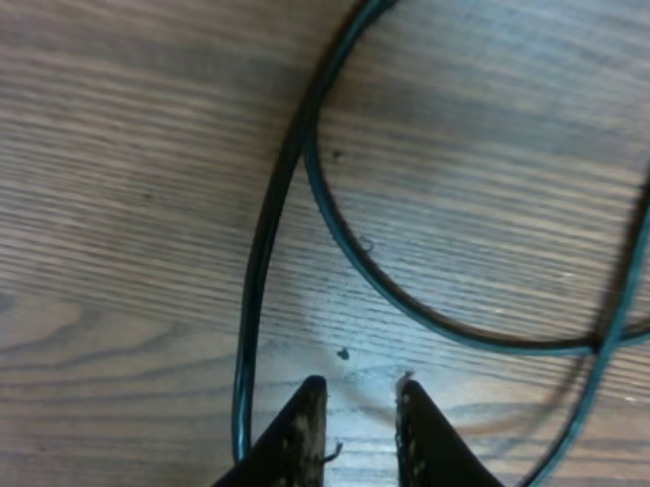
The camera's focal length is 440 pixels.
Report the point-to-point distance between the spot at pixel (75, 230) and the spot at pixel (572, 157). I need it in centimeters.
15.4

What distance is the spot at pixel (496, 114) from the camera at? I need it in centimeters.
11.7

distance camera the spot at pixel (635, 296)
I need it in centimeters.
13.3

